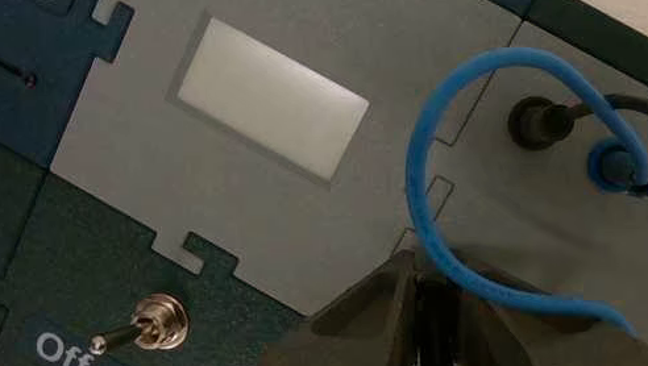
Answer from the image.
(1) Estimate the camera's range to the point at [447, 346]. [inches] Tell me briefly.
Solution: Roughly 5.0 inches from the viewpoint.
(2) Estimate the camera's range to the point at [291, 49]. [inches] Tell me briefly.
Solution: Roughly 5.9 inches from the viewpoint.
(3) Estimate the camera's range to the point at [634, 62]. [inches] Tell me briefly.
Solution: Roughly 5.1 inches from the viewpoint.
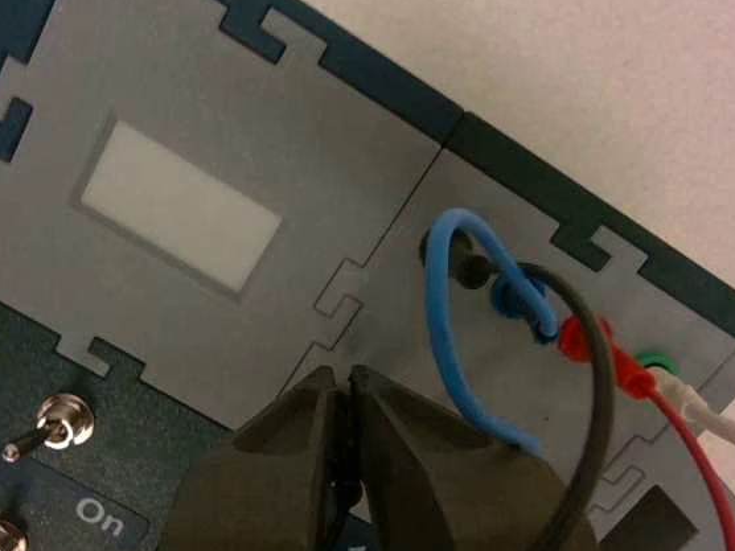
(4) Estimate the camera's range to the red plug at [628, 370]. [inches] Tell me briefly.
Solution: Roughly 5.2 inches from the viewpoint.
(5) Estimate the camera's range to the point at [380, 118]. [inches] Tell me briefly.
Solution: Roughly 5.6 inches from the viewpoint.
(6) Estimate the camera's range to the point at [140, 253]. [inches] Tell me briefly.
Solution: Roughly 5.8 inches from the viewpoint.
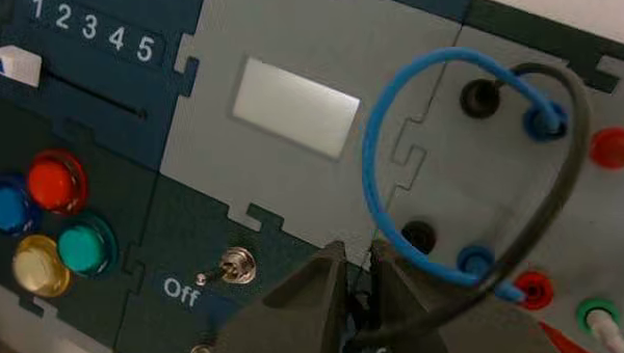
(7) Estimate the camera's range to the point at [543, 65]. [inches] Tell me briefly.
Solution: Roughly 5.5 inches from the viewpoint.
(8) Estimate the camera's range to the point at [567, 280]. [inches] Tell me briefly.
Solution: Roughly 6.0 inches from the viewpoint.
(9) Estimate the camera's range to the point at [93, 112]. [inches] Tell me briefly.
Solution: Roughly 8.1 inches from the viewpoint.
